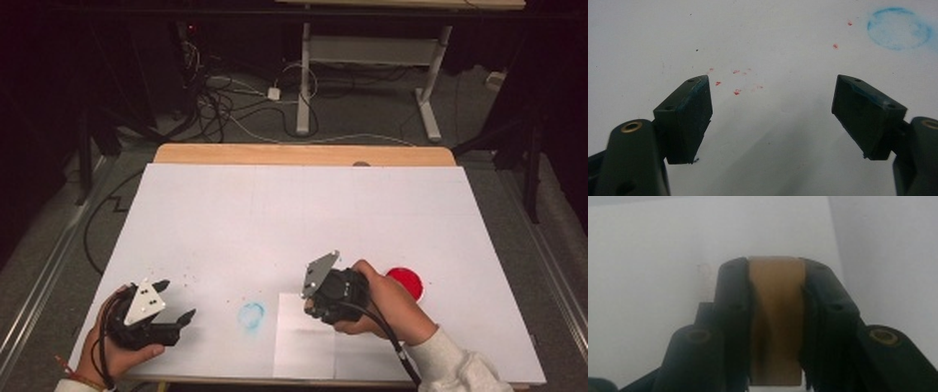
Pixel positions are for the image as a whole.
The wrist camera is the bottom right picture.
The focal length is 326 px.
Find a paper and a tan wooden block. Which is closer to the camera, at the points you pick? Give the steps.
Paper: at (624, 292), depth ≈ 15.6 cm
Tan wooden block: at (775, 322), depth ≈ 9.6 cm
Compare the depths: 9.6 < 15.6
Closer to the camera: tan wooden block
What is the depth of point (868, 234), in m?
0.175
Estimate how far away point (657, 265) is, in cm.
16.0
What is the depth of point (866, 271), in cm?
17.1
